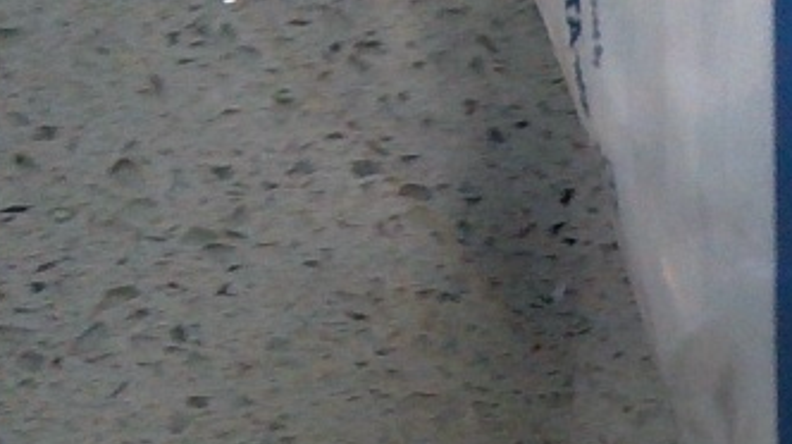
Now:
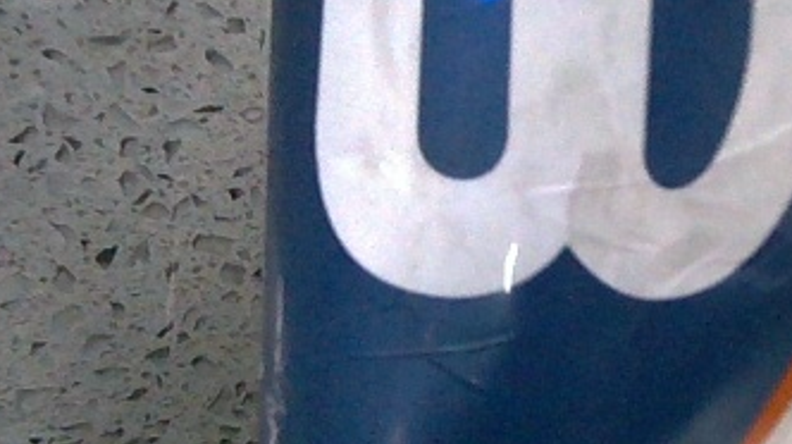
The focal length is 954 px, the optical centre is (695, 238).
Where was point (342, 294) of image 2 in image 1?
moved
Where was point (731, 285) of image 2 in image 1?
moved
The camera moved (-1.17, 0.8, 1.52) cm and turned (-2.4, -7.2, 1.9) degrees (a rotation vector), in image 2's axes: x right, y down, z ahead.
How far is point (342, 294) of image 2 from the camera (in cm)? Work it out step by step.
Same point in image 1: it moved, so can't triangulate
Estimated depth ≈ 6.1 cm
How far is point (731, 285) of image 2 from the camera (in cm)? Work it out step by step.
Same point in image 1: it moved, so can't triangulate
Estimated depth ≈ 6.5 cm
